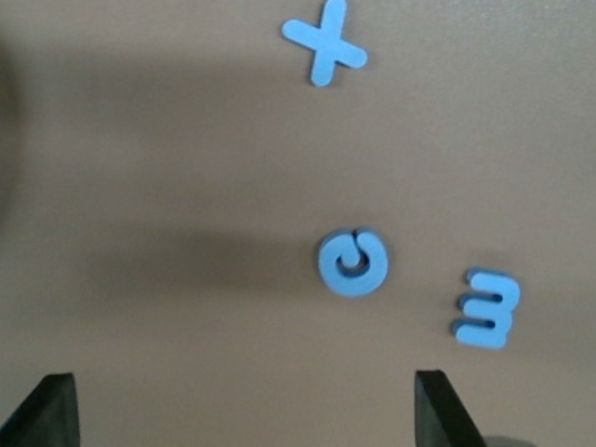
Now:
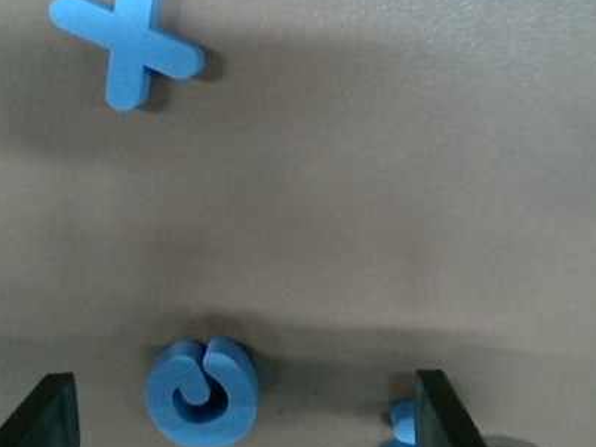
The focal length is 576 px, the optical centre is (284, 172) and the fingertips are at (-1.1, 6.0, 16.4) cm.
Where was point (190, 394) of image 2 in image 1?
[347, 259]
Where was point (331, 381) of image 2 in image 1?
[432, 255]
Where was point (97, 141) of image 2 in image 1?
[301, 104]
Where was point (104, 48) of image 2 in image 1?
[313, 49]
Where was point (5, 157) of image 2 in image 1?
[245, 114]
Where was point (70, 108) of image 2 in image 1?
[289, 84]
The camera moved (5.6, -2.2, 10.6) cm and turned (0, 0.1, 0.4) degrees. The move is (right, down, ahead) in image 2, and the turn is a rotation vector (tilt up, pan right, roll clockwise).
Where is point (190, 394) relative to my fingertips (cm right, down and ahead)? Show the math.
Match in image 1: (347, 259)
Lens distortion: small
With the camera's turn undone = (347, 259) rotated by (0, -0.1, -0.4) degrees = (347, 259)
Disparity in x = 347 - 190 = 157 px
Pixels from centre = 347 - 284 = 63 px
Depth = (focal length × move right - pixels from centre × move ahead) / disparity = (576 × 5.6 - 63 × 10.6) / 157 = (3225.6 - 667.8) / 157 = 2557.8 / 157 = 16.3 cm
Right of the camera = (x - centre x) × depth / focal length = (190 - 284) × 16.3 / 576 = -2.7 cm
Down from the camera = (y - centre y) × depth / focal length = (394 - 172) × 16.3 / 576 = 6.3 cm
Offset = (right, down, depth) - fingertips = (-2.7, 6.3, 16.3) - (-1.1, 6.0, 16.4) = (-1.6, 0.3, -0.1) cm
Between the fingers? yes
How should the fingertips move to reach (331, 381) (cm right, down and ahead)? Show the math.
Match in image 1: (432, 255)
Lens distortion: small
With the camera's turn undone = (432, 255) rotated by (0, -0.1, -0.4) degrees = (432, 254)
Disparity in y = 254 - 381 = -127 px
Pixels from centre = 254 - 172 = 82 px
Depth = (focal length × move down - pixels from centre × move ahead) / disparity = (576 × (-2.2) - 82 × 10.6) / (-127) = (-1267.2 - 869.2) / (-127) = -2136.4 / (-127) = 16.8 cm
Right of the camera = (x - centre x) × depth / focal length = (331 - 284) × 16.8 / 576 = 1.4 cm
Down from the camera = (y - centre y) × depth / focal length = (381 - 172) × 16.8 / 576 = 6.1 cm
Offset = (right, down, depth) - fingertips = (1.4, 6.1, 16.8) - (-1.1, 6.0, 16.4) = (2.5, 0.1, 0.4) cm
Between the fingers? maybe
